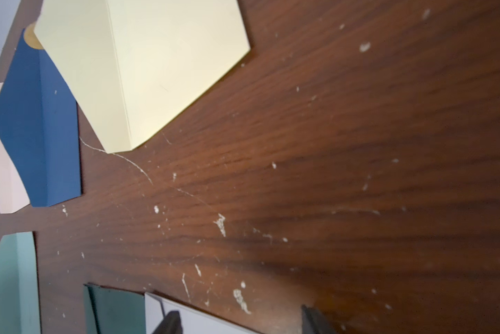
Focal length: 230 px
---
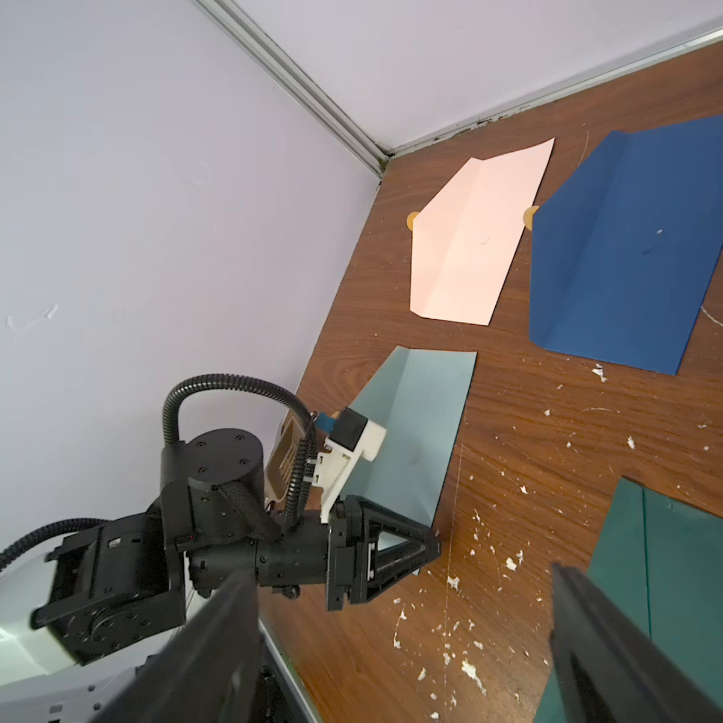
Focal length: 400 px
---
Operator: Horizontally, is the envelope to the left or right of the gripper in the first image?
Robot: Left.
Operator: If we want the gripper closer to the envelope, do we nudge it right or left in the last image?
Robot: Right.
